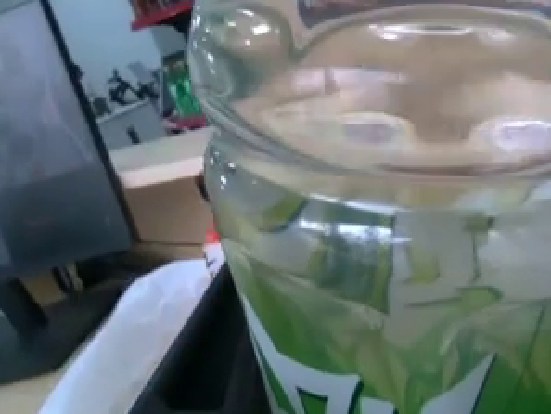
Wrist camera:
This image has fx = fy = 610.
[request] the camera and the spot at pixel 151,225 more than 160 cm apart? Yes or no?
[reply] No.
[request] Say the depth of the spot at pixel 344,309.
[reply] 7.4 cm.
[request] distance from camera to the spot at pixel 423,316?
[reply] 7.2 cm.
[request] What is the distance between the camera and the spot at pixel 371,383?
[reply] 7.7 cm.
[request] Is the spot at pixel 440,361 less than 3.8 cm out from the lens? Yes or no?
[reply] No.
